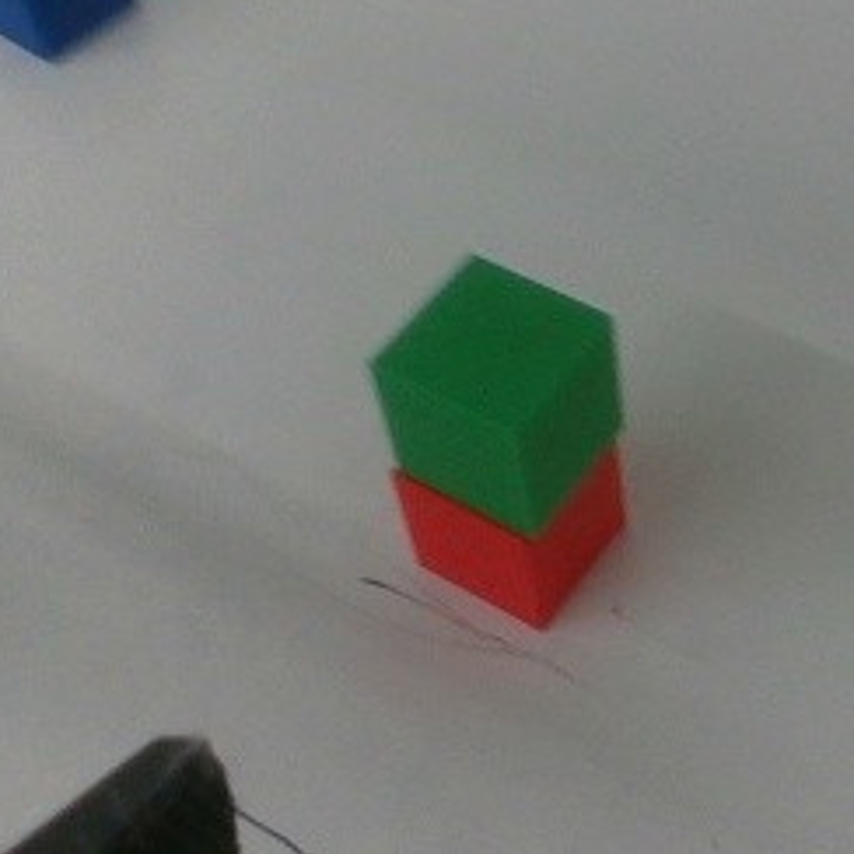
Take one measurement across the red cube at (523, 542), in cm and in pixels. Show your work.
Physical span ~ 6.5 cm
Opposite edges: (417, 556), (621, 530)
Apparent span = sqrt((621 - 417)**2 + (556 - 530)**2) = 206 px
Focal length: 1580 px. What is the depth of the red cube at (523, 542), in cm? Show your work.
Distance from the camera = focal length * physical span / apparent span = 1580 * 6.5 / 206 = 49.9 cm
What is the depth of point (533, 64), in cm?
66.2
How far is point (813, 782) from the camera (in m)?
0.47
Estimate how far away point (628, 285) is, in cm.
58.5
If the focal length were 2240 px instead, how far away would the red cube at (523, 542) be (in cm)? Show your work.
Distance from the camera = focal length * physical span / apparent span = 2240 * 6.5 / 206 = 70.7 cm
